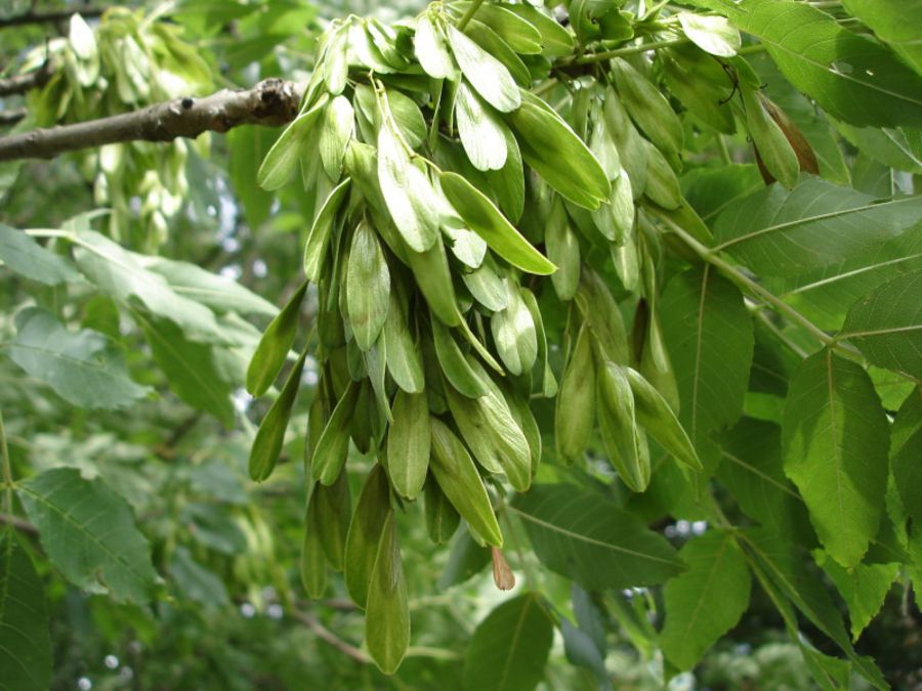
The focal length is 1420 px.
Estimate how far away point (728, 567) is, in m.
0.48
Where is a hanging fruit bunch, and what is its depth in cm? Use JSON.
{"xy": [117, 89], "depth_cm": 61.1}
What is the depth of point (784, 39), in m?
0.39
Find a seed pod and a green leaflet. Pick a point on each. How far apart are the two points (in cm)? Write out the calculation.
Seed pod: at (387, 604), depth ~ 37.0 cm
Green leaflet: at (837, 452), depth ~ 39.1 cm
Difference across the image ~ 12.8 cm
Depth difference = 39.1 - 37.0 = 2.1 cm
Straight-line distance = sqrt(difference across the image**2 + depth difference**2) = sqrt(12.8**2 + 2.1**2) = 13.0 cm
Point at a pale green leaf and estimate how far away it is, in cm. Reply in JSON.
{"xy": [704, 597], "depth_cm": 47.8}
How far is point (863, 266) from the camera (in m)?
0.43
